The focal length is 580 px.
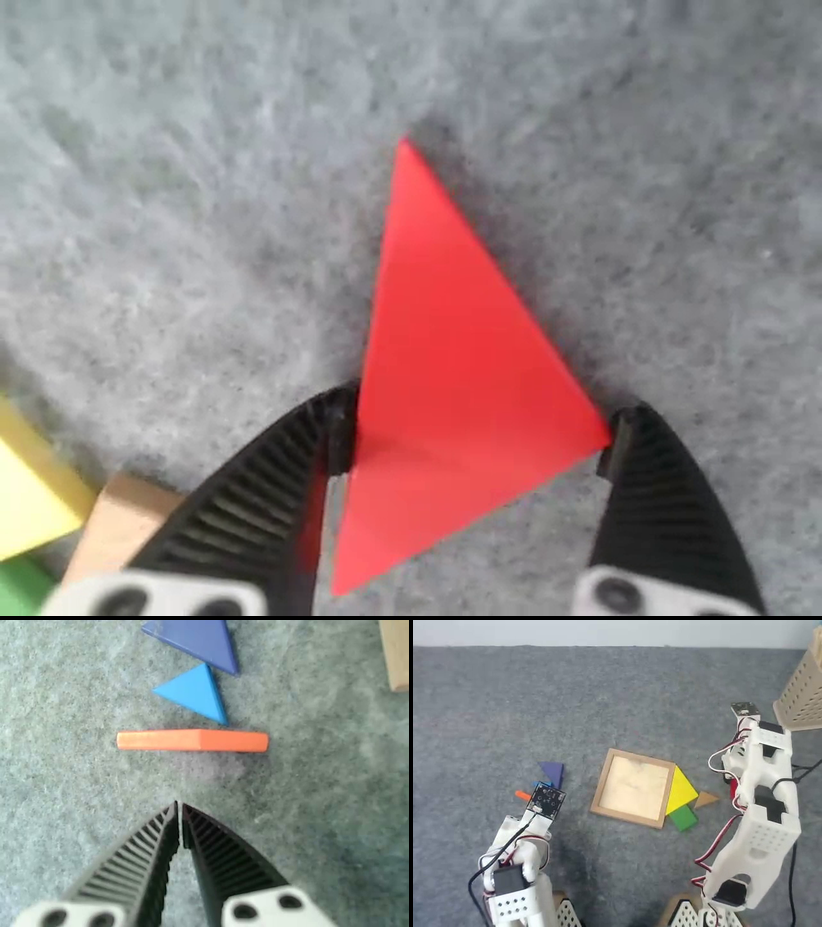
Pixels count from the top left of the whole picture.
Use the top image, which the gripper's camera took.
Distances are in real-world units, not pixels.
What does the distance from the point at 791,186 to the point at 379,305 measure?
73 millimetres

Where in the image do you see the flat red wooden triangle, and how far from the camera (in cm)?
(444, 372), 10.4 cm

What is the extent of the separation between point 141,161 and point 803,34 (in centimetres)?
10.8

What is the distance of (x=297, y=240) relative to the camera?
104 millimetres

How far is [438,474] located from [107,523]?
0.072 m

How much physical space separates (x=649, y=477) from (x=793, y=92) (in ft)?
0.216

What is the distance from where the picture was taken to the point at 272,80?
0.093m

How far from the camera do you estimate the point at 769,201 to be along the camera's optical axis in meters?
0.100

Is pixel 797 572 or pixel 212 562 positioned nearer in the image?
pixel 212 562

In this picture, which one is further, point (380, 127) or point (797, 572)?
point (797, 572)

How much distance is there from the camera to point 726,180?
0.098 meters

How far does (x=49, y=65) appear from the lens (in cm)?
9.3

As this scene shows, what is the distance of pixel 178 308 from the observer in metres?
0.111

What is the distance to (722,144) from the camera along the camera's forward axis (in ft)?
0.314

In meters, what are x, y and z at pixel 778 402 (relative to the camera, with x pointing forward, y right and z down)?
(0.116, 0.071, 0.019)

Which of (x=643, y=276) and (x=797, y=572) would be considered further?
(x=797, y=572)

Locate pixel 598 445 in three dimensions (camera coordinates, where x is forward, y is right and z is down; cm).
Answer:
(11.0, 3.3, 2.6)

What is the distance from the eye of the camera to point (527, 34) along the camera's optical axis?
8.9 centimetres
